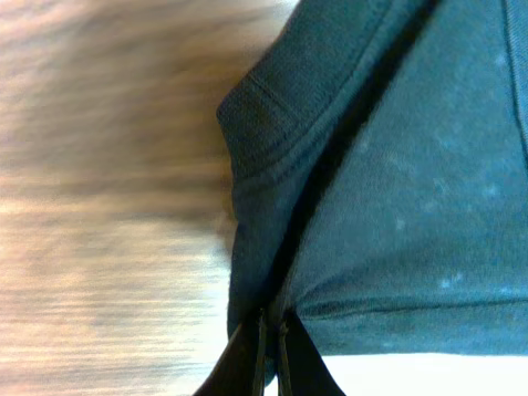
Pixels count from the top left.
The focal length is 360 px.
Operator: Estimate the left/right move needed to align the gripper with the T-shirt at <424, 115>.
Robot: 0.043 m right, roughly.
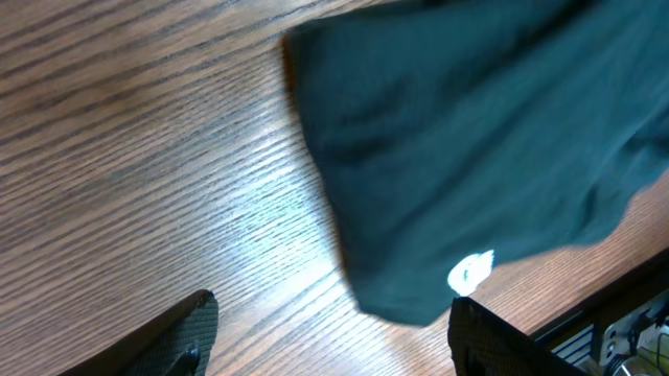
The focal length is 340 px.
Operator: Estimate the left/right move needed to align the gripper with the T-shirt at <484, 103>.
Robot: 0.071 m right, roughly.
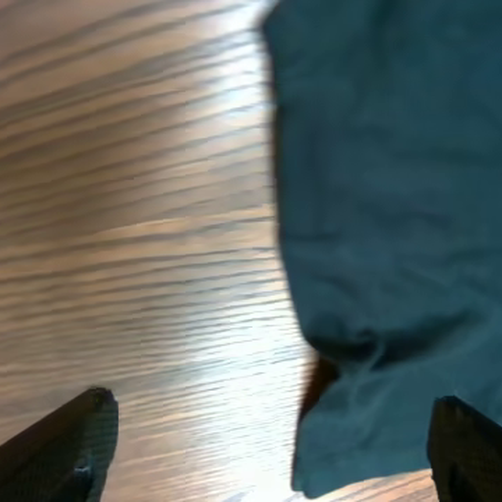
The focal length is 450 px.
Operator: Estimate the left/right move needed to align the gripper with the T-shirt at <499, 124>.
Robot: 0.101 m right, roughly.
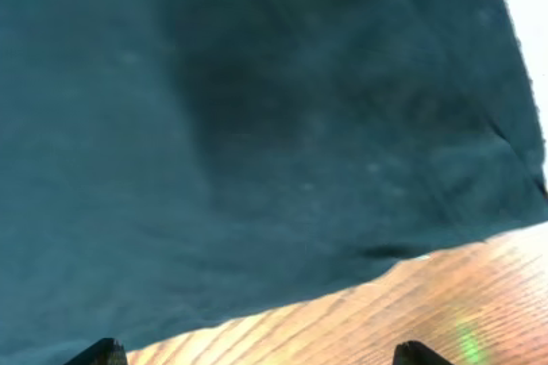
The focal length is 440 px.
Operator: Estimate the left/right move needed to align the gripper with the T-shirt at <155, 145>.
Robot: 0.032 m left, roughly.
